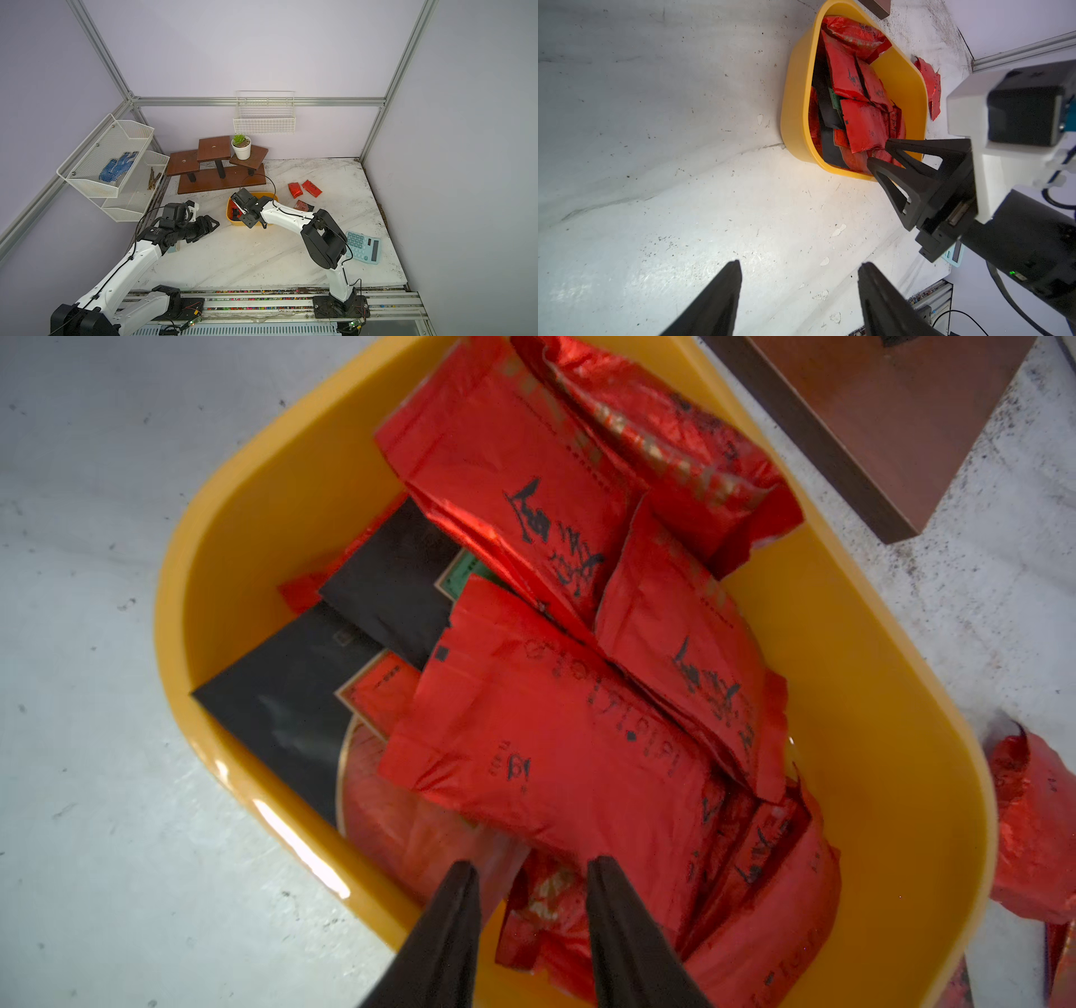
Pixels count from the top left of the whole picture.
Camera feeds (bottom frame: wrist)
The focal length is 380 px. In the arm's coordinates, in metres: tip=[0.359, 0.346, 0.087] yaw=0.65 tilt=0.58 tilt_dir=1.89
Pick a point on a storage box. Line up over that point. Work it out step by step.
Storage box: at (232, 509)
Going straight down, the gripper lands at: (523, 855)
Offset right in the image ≈ -0.072 m
Offset up in the image ≈ 0.082 m
Image right, in the arm's axes = (cos(yaw), sin(yaw)) = (cos(0.65), sin(0.65)) = (0.796, 0.605)
Image up, in the arm's axes = (-sin(yaw), cos(yaw)) = (-0.605, 0.796)
Move = offset right × image right + offset up × image up = -0.072 × (0.796, 0.605) + 0.082 × (-0.605, 0.796) = (-0.107, 0.022) m
Target = tip + move = (0.359, 0.346) + (-0.107, 0.022) = (0.252, 0.368) m
Length of the move = √((-0.107)² + 0.022²) = 0.109 m
Lined up before moving (within 0.02 m)? 0.109 ≥ 0.02, so no
